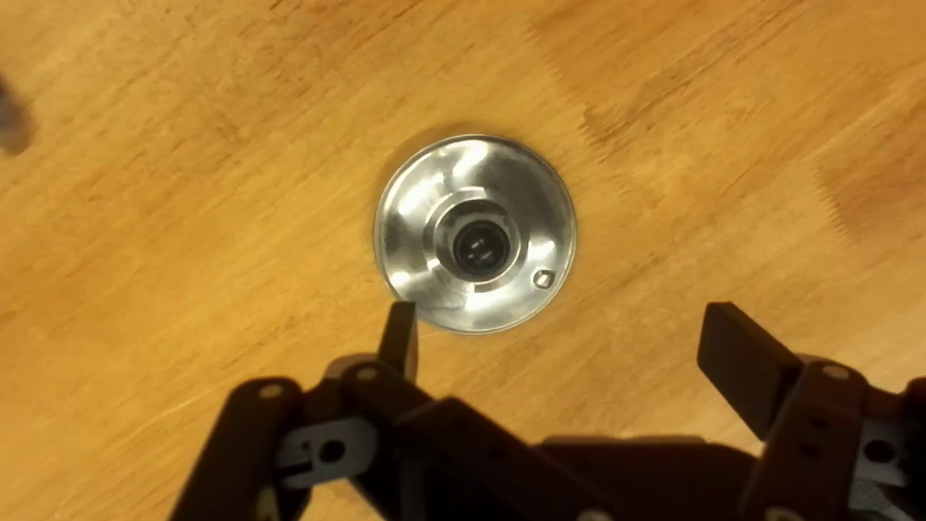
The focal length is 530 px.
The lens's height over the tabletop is 24.9 centimeters.
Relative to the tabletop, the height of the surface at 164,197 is 0.0 centimeters.
